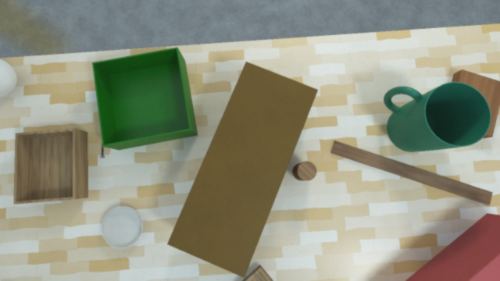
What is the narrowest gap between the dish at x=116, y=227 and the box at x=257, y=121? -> 5.3 cm
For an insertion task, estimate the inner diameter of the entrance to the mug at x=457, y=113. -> 7.4 cm
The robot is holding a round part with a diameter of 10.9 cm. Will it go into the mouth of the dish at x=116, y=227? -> no
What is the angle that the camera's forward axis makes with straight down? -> 8 deg
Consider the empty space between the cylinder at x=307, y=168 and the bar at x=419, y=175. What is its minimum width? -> 3.9 cm
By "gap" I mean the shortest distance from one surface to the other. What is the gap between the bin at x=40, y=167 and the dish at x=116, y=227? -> 4.0 cm
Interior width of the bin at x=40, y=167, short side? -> 7.6 cm
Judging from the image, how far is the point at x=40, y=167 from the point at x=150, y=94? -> 19.0 cm
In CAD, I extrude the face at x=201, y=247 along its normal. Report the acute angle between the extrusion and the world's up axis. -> 0 deg
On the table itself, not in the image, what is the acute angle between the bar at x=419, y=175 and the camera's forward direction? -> 70 deg
